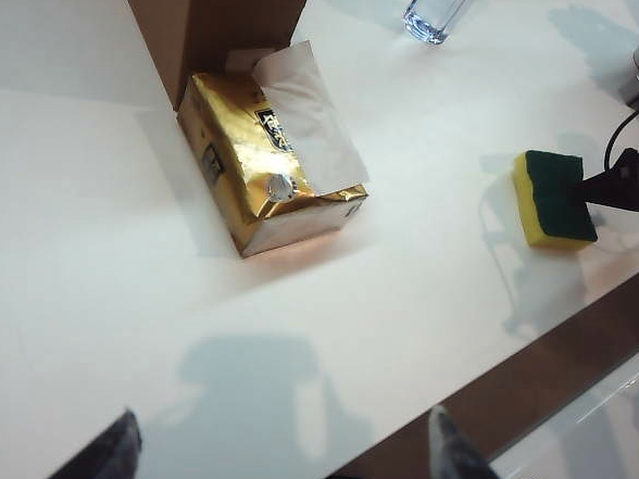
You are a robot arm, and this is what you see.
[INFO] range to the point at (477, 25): 67.7 centimetres.
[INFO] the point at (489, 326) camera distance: 44.6 centimetres.
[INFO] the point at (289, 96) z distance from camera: 39.1 centimetres.
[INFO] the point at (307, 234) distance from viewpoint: 40.5 centimetres.
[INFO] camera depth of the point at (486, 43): 66.4 centimetres.
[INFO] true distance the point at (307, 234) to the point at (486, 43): 43.7 centimetres.
